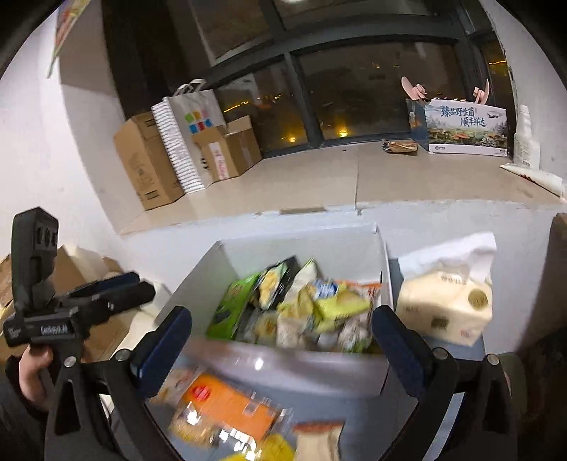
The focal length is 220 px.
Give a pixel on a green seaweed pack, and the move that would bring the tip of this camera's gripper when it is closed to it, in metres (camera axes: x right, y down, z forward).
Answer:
[230, 309], offset (-0.083, 0.071, 0.219)

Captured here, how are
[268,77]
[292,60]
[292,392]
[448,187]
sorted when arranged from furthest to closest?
[268,77] → [292,60] → [448,187] → [292,392]

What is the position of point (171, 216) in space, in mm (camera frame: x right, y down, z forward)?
(-343, -92, 628)

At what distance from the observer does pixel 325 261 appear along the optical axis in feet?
1.150

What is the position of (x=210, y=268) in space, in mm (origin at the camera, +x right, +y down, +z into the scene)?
(-122, 42, 371)

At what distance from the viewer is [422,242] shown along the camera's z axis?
32.4 cm

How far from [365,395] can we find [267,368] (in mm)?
130

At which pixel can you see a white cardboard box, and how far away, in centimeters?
[298,362], 17.0 centimeters

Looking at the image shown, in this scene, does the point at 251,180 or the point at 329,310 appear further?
the point at 251,180

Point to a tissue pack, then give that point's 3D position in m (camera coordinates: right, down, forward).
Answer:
(447, 301), at (0.196, 0.066, 0.193)

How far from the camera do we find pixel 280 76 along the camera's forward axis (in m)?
0.681

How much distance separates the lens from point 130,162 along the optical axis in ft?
2.319

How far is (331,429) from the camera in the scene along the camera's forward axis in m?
0.172

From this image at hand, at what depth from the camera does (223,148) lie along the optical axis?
27.49 inches

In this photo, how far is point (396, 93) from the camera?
0.567m

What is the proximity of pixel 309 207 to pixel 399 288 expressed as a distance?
209 millimetres

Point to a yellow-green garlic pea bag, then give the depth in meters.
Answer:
(337,305), 0.236 meters

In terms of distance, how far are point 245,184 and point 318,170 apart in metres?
0.221

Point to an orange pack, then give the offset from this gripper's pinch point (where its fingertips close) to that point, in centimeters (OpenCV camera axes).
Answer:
(227,404), offset (-6.7, 16.5, 8.7)

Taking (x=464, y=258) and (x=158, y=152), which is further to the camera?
(x=158, y=152)

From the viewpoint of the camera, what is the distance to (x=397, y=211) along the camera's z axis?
0.314 m

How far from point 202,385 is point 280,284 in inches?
7.41
